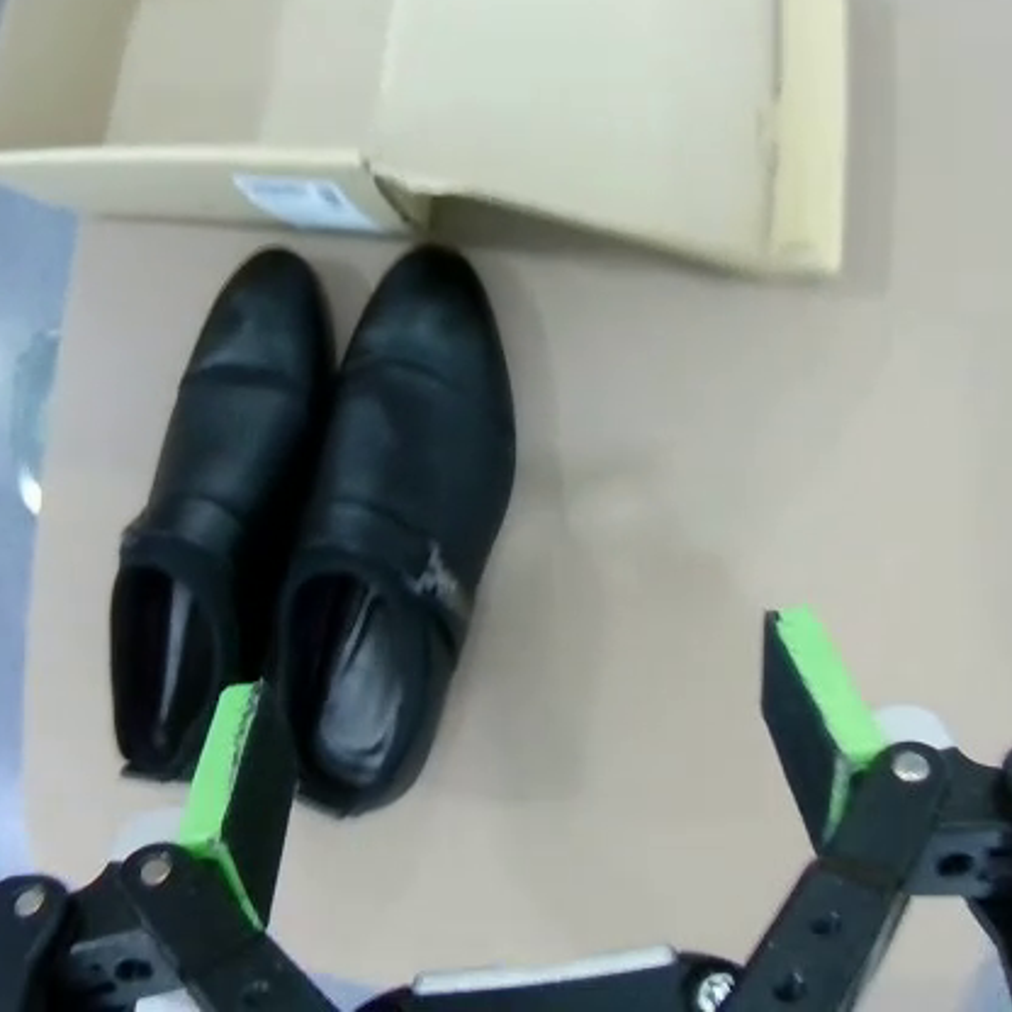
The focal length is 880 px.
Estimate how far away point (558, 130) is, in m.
0.347
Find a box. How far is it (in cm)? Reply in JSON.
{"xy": [317, 37], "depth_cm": 47.2}
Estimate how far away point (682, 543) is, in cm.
41.9
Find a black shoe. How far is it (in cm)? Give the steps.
Position in the image: (414, 478)
Endpoints: (326, 807), (469, 268)
Size in the image = √((469 − 326)² + (807 − 268)²) = 558 px
Actual size ≈ 25.9 cm
Distance from the camera = focal length × actual size ÷ size in the image = 880 × 25.9 ÷ 558 = 40.8 cm
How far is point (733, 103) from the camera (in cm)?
38.5
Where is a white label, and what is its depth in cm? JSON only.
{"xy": [307, 203], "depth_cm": 40.1}
